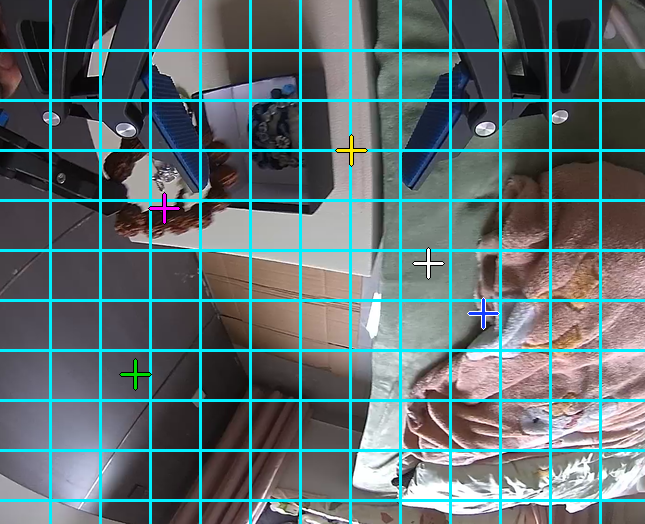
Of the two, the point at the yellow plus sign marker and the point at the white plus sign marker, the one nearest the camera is the point at the yellow plus sign marker.
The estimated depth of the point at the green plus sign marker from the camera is 875 mm.
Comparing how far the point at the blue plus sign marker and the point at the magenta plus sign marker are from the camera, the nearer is the point at the blue plus sign marker.
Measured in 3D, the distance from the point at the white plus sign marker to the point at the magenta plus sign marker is 374 mm.
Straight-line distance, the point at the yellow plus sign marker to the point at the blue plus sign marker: 214 mm.
